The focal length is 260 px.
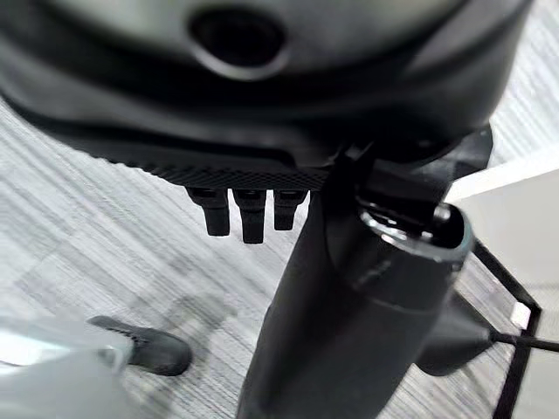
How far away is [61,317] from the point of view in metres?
0.491

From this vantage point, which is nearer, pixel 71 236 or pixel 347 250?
pixel 347 250

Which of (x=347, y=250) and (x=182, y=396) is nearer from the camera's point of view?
(x=347, y=250)

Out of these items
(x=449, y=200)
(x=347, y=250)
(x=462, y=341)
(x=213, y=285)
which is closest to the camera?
(x=347, y=250)

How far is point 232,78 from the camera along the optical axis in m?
0.050

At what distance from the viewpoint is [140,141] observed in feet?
0.198

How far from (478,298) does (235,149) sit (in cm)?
93.5

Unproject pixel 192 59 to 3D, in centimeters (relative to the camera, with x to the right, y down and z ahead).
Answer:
(-1.7, -2.8, 4.7)

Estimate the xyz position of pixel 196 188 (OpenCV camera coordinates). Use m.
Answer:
(-0.039, -0.013, 0.110)

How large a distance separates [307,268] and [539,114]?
4.305 feet

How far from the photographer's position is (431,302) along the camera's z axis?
6.1 centimetres

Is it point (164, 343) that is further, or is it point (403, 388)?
point (403, 388)

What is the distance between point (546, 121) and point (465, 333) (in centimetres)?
86.0

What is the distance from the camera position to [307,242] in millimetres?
71

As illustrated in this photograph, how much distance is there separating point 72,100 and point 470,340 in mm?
846

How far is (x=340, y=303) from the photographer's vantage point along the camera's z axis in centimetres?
6.3

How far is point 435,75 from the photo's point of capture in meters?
0.049

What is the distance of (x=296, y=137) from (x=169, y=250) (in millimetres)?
560

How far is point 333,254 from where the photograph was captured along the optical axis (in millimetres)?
62

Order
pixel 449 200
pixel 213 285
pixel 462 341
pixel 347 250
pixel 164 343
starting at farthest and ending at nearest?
pixel 449 200 > pixel 462 341 > pixel 213 285 > pixel 164 343 > pixel 347 250

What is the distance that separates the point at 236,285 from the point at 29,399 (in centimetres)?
36.1

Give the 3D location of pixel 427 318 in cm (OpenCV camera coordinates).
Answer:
(3.2, 2.3, 6.3)

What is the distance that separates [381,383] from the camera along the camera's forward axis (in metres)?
0.074
